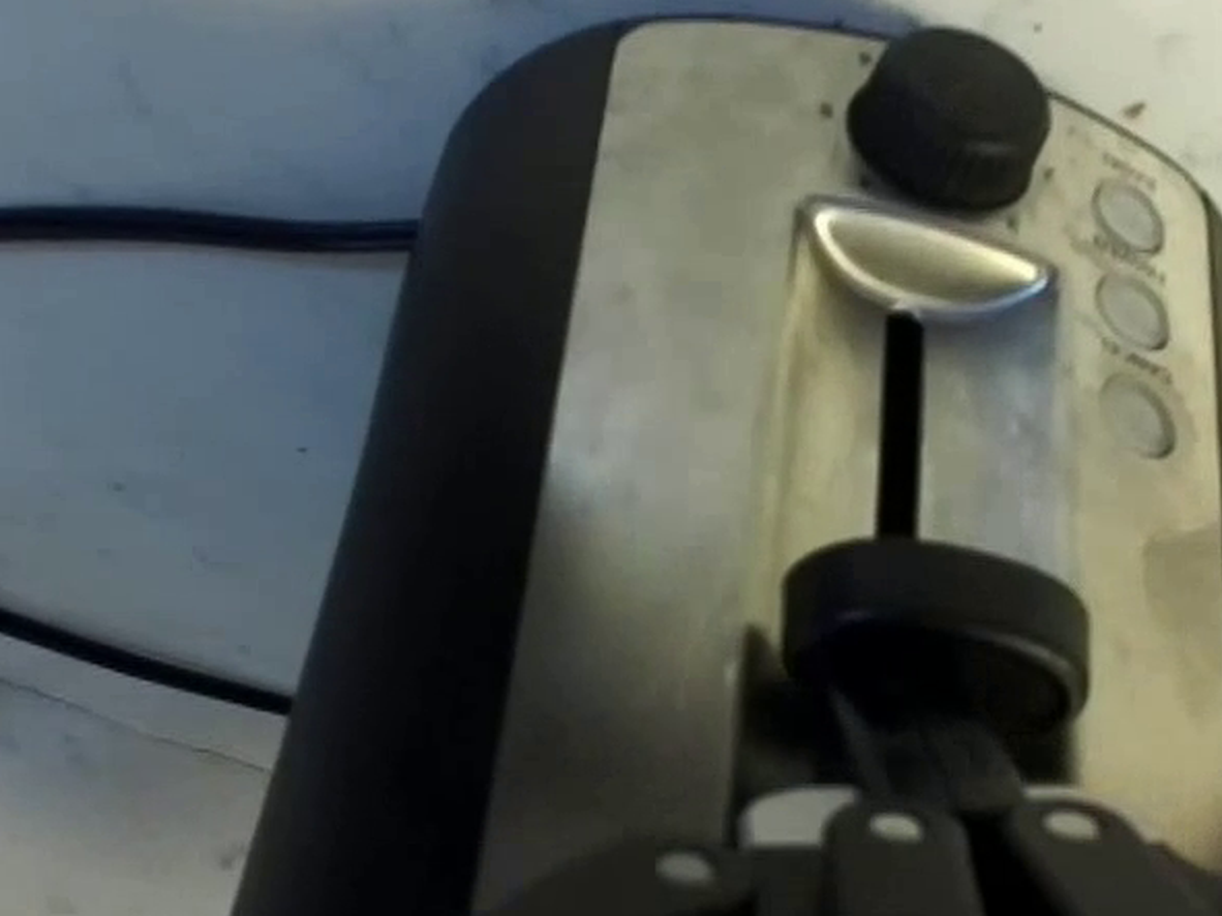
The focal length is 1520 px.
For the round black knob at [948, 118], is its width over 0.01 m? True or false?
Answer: true
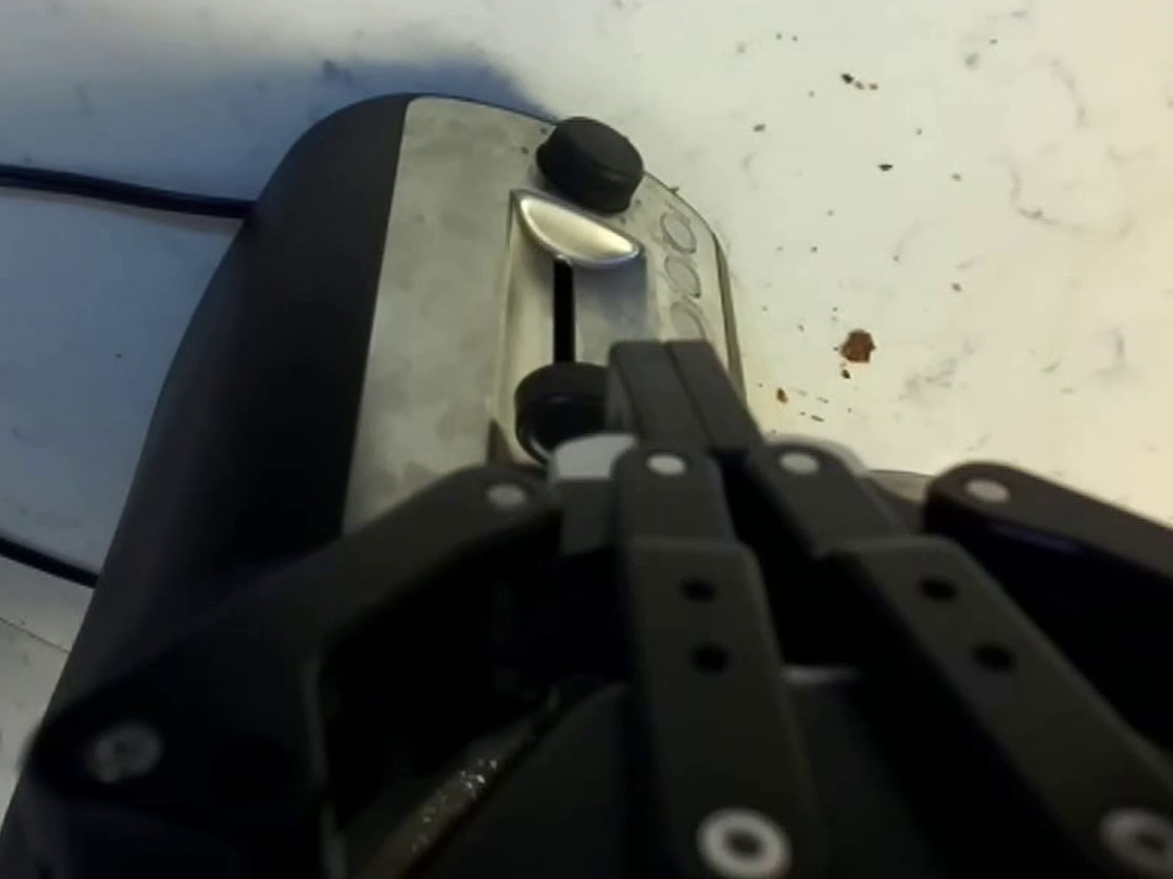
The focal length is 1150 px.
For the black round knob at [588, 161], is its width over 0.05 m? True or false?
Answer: false
